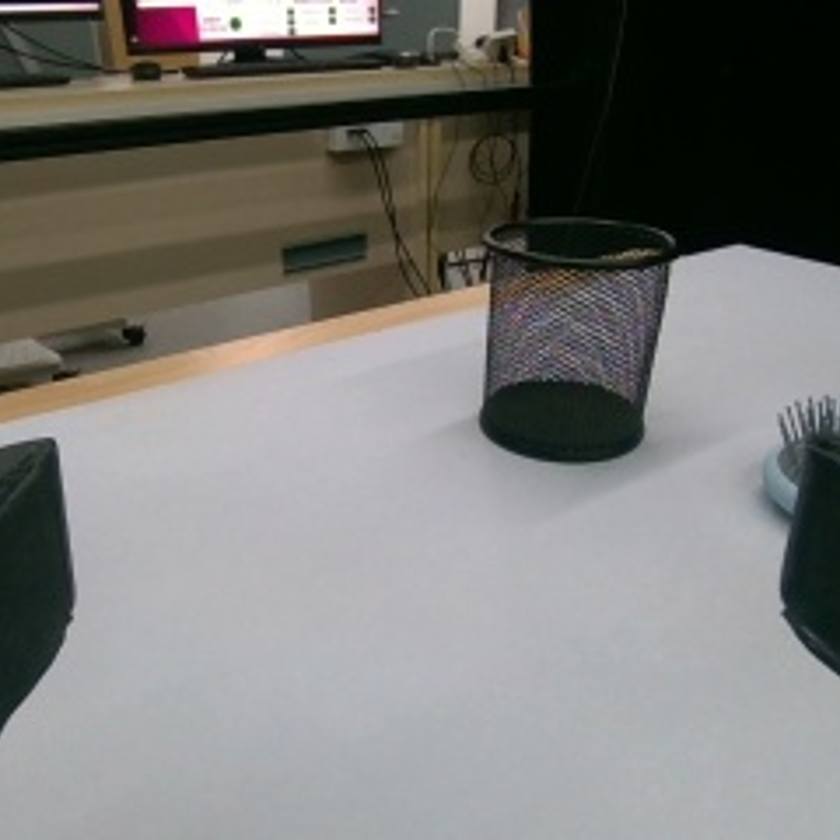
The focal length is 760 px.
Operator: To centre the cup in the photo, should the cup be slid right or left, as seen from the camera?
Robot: left
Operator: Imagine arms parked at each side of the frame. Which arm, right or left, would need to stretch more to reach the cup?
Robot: left
